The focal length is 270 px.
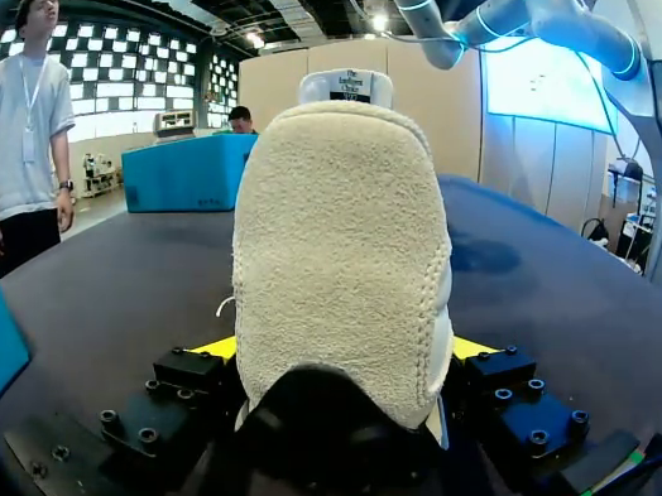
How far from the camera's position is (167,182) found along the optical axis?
452 mm

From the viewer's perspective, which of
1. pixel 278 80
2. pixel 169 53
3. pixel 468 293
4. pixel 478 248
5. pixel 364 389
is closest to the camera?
pixel 364 389

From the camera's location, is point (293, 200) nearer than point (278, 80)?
Yes

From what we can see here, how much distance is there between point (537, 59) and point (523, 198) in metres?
1.228

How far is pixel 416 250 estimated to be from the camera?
0.069m

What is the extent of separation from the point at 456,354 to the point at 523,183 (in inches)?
96.26

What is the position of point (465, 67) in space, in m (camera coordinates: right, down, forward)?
(1.081, -1.468, 1.603)

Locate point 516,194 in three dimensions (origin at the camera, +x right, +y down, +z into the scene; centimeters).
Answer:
(160.7, -44.7, 188.8)

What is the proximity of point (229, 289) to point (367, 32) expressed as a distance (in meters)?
7.691

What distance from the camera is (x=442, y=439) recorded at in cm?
6.1

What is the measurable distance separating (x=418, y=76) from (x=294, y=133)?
233.3cm

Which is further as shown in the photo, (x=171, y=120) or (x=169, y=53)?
(x=169, y=53)

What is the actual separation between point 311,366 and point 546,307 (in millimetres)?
209

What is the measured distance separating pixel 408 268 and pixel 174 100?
8.241m

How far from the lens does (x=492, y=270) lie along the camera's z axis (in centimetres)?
23.3

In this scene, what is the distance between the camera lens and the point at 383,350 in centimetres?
6.8

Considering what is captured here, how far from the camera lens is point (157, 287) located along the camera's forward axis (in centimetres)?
21.4

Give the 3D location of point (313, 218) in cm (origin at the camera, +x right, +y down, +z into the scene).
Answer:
(-0.5, -0.8, 7.1)

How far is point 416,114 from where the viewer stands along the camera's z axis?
1.920 m

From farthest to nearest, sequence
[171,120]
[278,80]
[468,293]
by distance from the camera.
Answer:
[171,120], [278,80], [468,293]

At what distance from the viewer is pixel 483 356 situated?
0.082 m

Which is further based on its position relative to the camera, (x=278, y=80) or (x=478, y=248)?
(x=278, y=80)

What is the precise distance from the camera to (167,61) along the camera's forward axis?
16.281 ft
